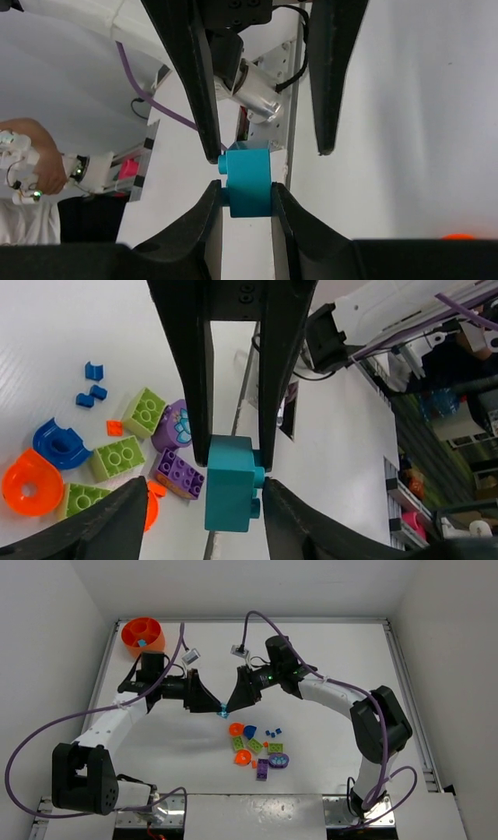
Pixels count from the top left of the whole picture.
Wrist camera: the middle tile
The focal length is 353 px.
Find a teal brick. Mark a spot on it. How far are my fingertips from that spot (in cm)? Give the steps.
Where the fingertips would meet: at (202, 487), depth ~ 14.9 cm
Teal brick: at (229, 484), depth ~ 14.1 cm
Forward = object depth - fingertip depth = 14.1 - 14.9 = -0.8 cm
Right of the fingertips ~ 1.1 cm
Down from the fingertips ~ -0.2 cm
Straight-line distance = sqrt(forward**2 + right**2 + down**2) = sqrt((-0.8)**2 + 1.1**2 + (-0.2)**2) = 1.4 cm
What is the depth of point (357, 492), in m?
0.74
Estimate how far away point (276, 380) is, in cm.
13.9
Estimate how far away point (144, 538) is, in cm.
36.1
